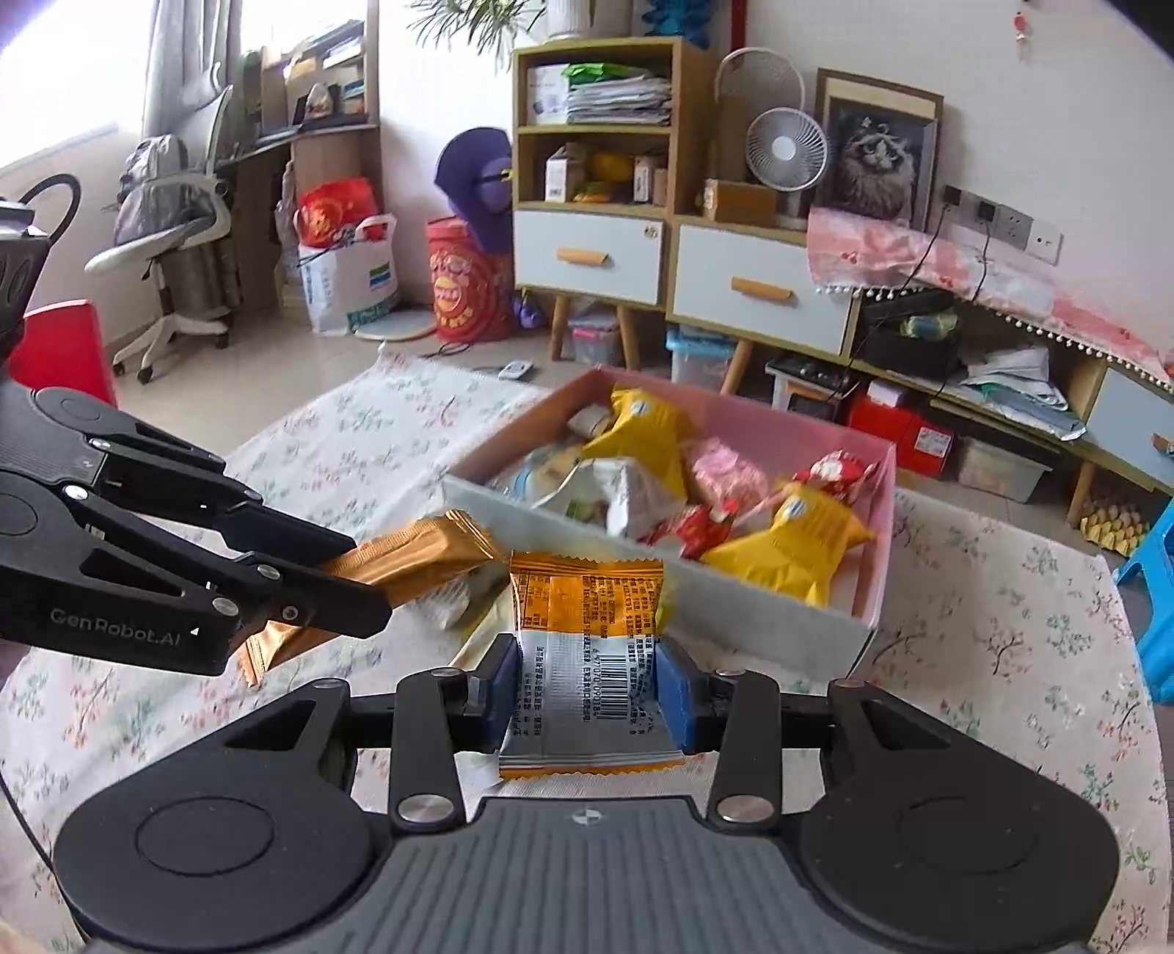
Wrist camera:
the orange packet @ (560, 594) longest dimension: 40 millimetres
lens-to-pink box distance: 240 millimetres
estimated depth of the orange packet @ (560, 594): 148 millimetres
